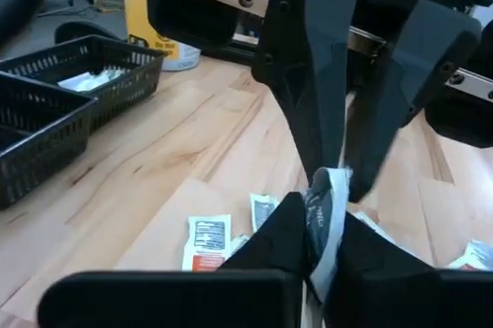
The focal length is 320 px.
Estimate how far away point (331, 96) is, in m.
0.102
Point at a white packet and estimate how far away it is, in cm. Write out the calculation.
Position in the image: (208, 245)
Edges: (186, 243), (230, 243)
Apparent span = 230 - 186 = 44 px
True span ≈ 3.1 cm
Depth = focal length · true span / apparent span = 320 · 3.1 / 44 = 22.5 cm
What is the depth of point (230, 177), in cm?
30.3
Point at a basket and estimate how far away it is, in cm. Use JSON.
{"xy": [23, 119], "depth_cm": 30.2}
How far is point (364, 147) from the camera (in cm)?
10.3
